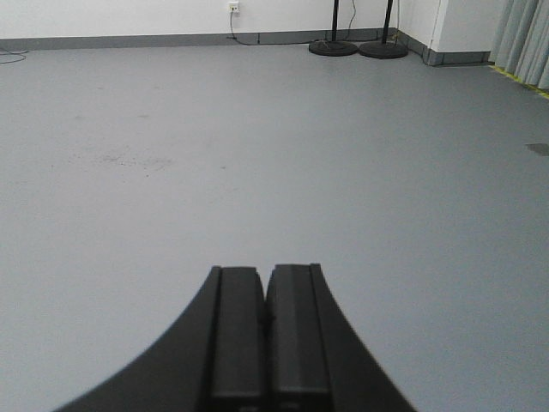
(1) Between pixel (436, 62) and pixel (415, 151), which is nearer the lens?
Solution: Pixel (415, 151)
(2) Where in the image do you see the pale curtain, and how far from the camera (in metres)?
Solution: (525, 44), 2.8 m
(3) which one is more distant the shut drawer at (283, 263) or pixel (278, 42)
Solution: Not in view
